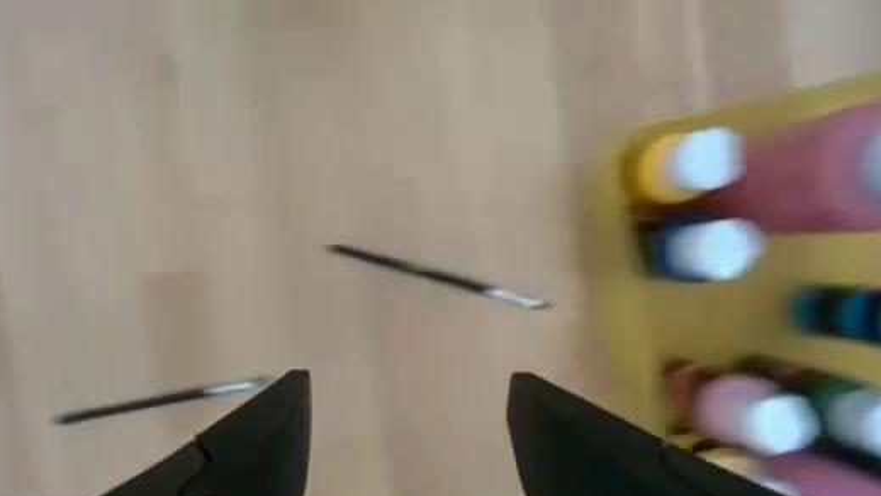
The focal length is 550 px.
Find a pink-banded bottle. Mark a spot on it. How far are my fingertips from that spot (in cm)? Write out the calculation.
Where the fingertips would meet: pixel (417, 396), depth ≈ 10.9 cm
Pink-banded bottle: pixel (825, 180), depth ≈ 20.8 cm
Ahead = object depth − fingertip depth = 20.8 − 10.9 = 9.9 cm
Right of the fingertips ≈ 16.6 cm
Down from the fingertips ≈ -6.5 cm
Total distance = √(ahead² + right² + down²) = √(9.9² + 16.6² + (-6.5)²) = 20.4 cm
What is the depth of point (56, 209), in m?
0.354
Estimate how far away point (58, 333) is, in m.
0.361
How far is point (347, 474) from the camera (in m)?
0.362
